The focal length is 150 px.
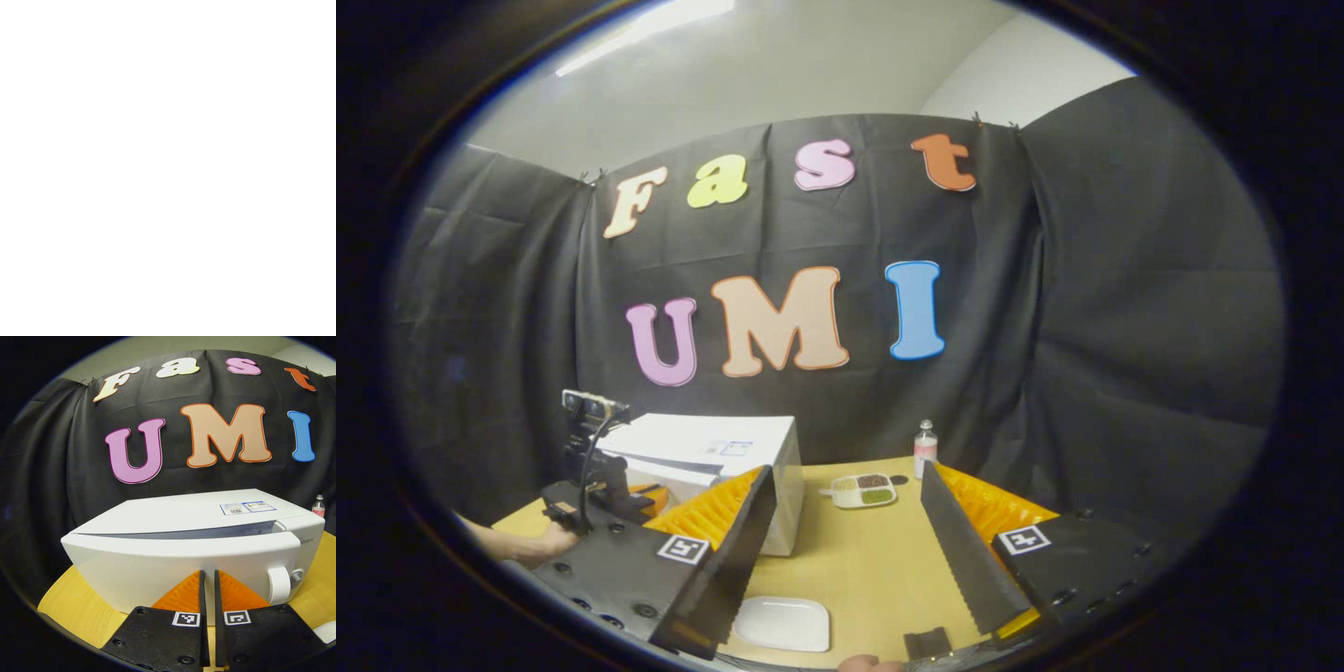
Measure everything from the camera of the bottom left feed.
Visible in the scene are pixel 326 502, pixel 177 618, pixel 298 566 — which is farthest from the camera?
pixel 326 502

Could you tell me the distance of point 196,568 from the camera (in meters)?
0.140

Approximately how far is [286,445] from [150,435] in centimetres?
60.8

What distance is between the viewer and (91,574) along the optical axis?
0.627 feet

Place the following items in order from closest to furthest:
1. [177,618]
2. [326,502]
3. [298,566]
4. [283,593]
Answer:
1. [177,618]
2. [283,593]
3. [298,566]
4. [326,502]

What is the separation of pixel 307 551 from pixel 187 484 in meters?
0.512

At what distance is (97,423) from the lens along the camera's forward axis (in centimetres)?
64.9

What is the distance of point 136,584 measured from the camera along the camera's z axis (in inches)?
6.61

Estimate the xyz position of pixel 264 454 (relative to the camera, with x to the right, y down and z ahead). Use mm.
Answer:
(388, -242, 494)

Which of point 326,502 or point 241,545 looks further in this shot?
point 326,502

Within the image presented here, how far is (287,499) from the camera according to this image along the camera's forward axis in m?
0.520

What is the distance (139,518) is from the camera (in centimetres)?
26.1

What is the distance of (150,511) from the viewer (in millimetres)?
295

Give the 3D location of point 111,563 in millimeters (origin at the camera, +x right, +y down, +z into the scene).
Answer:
(-76, 82, 167)

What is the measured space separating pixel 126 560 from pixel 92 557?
0.061 metres

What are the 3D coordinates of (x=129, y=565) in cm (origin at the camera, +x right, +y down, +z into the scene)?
(-5.1, 8.1, 16.0)

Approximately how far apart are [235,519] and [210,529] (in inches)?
1.63

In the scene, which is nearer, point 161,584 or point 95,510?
point 161,584

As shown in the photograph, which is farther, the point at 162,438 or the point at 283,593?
the point at 162,438

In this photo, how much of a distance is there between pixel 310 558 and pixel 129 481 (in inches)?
27.46

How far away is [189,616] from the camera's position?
0.066 metres

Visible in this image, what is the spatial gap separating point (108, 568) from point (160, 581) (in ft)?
0.242

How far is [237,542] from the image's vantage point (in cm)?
13.7
